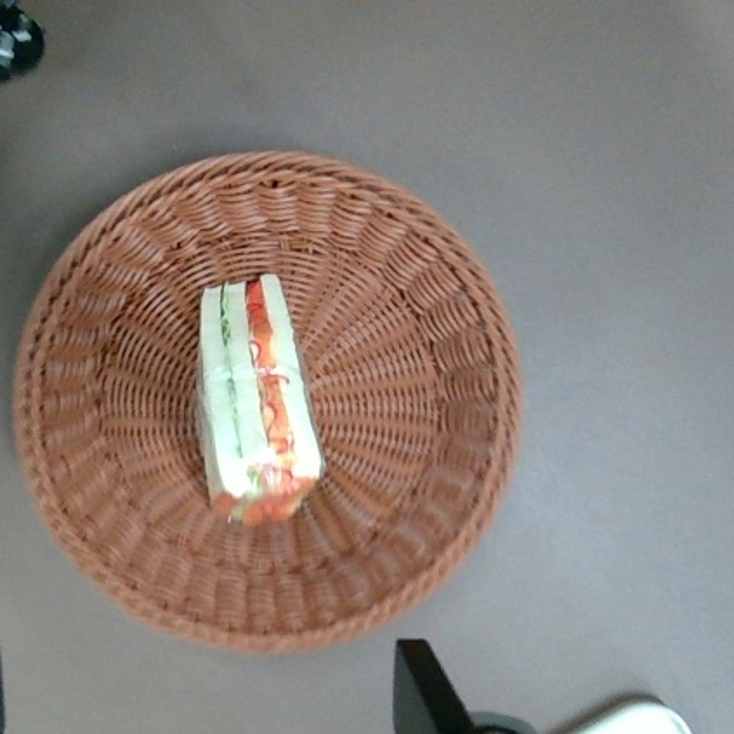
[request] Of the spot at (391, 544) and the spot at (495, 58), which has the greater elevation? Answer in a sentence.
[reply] The spot at (391, 544) is higher.
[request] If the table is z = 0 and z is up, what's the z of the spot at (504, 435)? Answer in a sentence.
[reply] Its height is 0.052 m.
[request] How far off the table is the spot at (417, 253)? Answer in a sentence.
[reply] Its height is 0.042 m.
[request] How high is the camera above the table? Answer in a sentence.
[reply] The camera is at 0.438 m.
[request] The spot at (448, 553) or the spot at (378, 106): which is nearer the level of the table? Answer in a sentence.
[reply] The spot at (378, 106) is lower.
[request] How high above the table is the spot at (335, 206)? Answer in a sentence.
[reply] Its height is 0.041 m.
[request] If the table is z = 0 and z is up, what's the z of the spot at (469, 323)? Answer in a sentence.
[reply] Its height is 0.042 m.
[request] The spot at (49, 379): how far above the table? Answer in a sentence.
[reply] It's 0.050 m up.
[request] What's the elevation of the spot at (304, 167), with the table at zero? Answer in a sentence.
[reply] Its height is 0.055 m.
